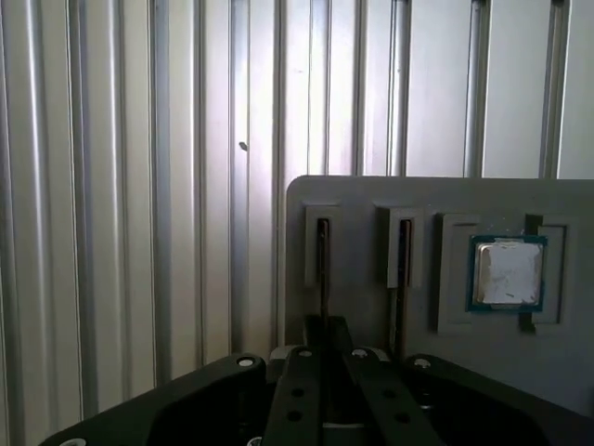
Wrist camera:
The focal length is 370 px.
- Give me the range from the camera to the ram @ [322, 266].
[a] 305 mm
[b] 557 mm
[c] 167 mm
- c
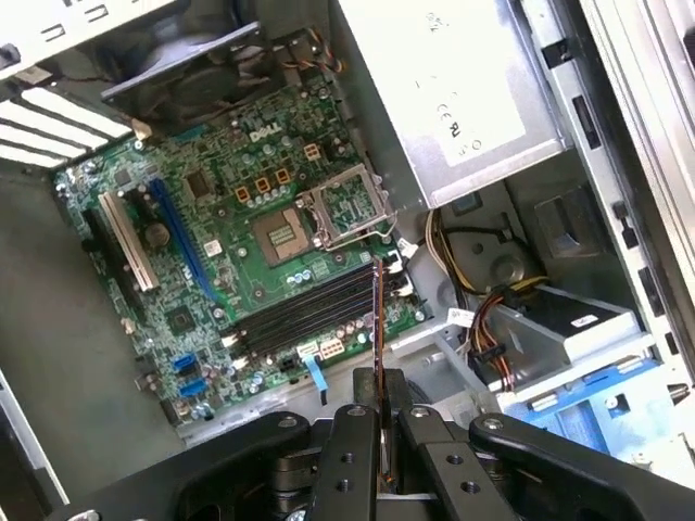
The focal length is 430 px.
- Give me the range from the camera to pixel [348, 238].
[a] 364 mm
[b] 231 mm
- a
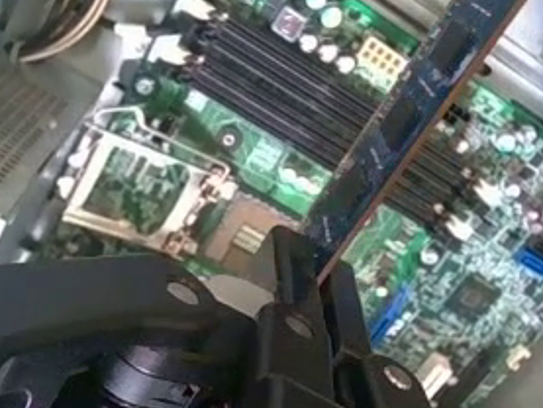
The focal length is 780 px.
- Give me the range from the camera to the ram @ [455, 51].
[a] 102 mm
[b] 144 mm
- b
